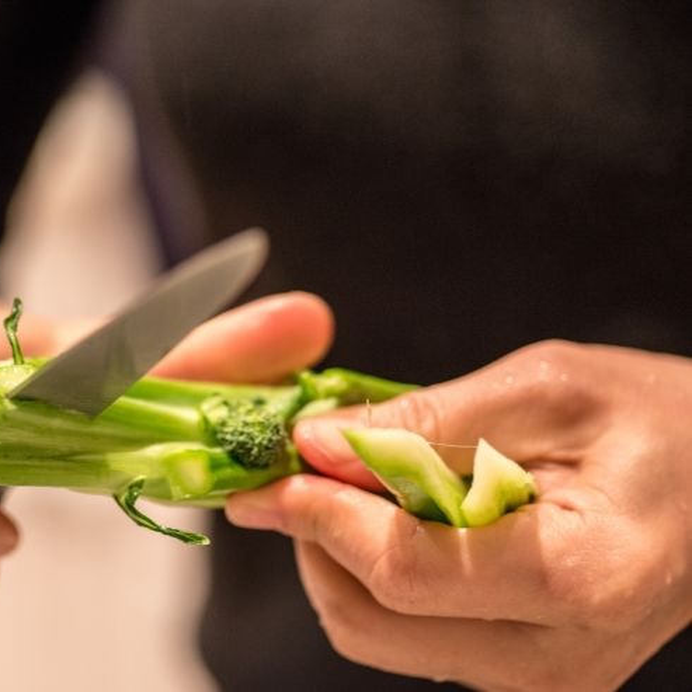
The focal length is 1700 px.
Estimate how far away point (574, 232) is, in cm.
53.2
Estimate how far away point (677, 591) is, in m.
0.427
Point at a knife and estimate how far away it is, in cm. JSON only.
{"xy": [83, 381], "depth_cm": 42.1}
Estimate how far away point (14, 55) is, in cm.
65.5
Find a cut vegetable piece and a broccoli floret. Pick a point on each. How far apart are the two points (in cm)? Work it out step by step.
Cut vegetable piece: at (411, 472), depth: about 42.3 cm
Broccoli floret: at (247, 430), depth: about 46.1 cm
Offset in the image plane: about 4.0 cm
Depth offset = 46.1 - 42.3 = 3.8 cm
Distance = sqrt(offset in the image plane^2 + depth offset^2) = sqrt(4.0^2 + 3.8^2) = 5.5 cm
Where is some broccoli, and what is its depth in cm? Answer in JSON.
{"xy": [75, 444], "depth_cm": 44.3}
